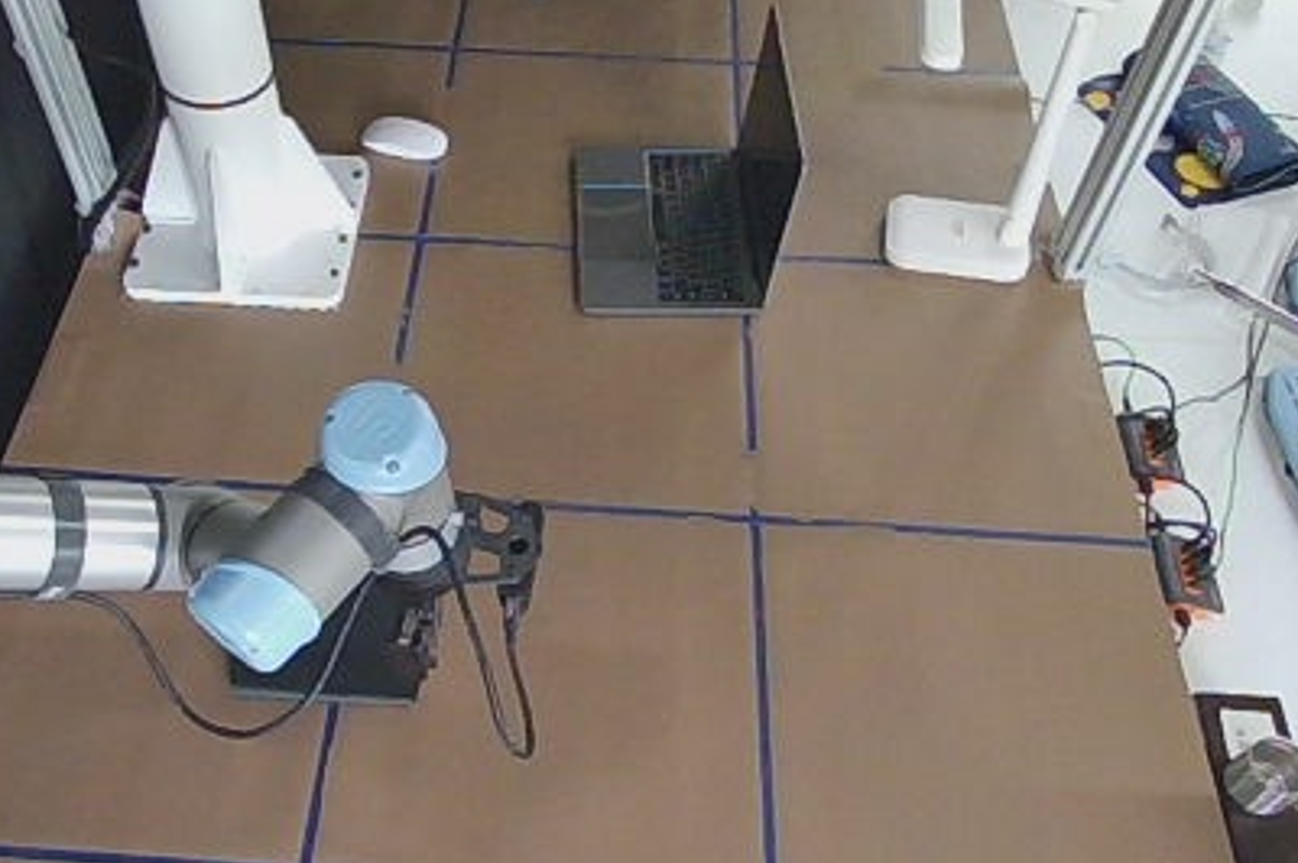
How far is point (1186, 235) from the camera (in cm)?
164.3
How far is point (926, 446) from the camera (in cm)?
129.7
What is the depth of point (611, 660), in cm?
114.4
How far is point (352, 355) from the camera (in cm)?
136.9
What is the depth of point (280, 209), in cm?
141.4
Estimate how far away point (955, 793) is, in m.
1.065
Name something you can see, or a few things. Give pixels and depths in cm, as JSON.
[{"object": "grey open laptop", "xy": [679, 231], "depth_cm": 147.4}, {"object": "orange black electronics board", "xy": [1182, 559], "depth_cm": 128.9}, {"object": "metal cup", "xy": [1267, 777], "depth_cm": 108.1}, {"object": "white desk lamp", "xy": [939, 235], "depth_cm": 145.4}, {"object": "white computer mouse", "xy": [407, 137], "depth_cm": 156.1}, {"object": "space pattern pencil case", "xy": [1215, 137], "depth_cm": 172.7}]
